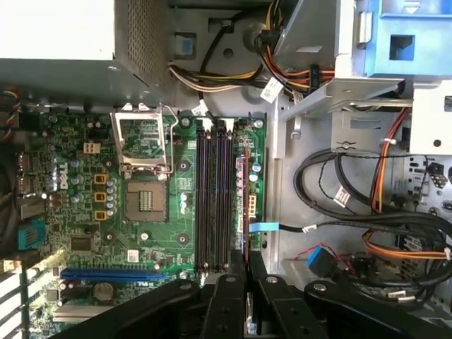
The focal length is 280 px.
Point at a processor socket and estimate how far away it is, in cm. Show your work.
Position in the image: (145, 200)
Edges: (146, 181), (146, 221)
Apparent size = 221 - 181 = 40 px
Physical size ~ 4.0 cm
Depth = focal length * physical size / apparent size = 280 * 4.0 / 40 = 28.0 cm
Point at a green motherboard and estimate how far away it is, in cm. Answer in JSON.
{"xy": [140, 240], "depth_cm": 28.7}
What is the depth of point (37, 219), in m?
0.279
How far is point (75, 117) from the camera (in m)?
0.276
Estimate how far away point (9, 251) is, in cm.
22.5
